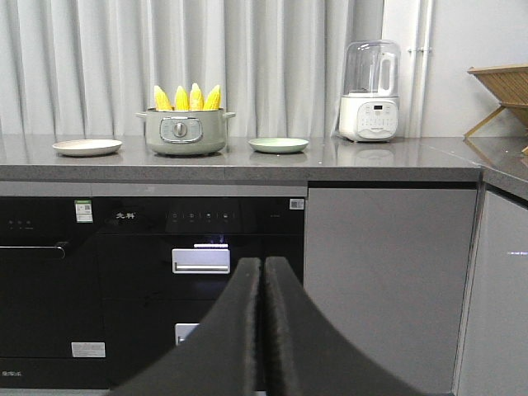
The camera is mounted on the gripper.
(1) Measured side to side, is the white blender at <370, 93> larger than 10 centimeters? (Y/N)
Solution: Y
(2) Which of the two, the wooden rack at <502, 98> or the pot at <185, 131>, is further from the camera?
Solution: the wooden rack
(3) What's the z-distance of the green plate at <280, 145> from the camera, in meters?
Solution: 1.337 meters
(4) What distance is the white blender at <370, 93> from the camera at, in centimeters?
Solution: 152.1 centimeters
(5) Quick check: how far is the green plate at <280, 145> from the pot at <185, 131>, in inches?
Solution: 12.1 inches
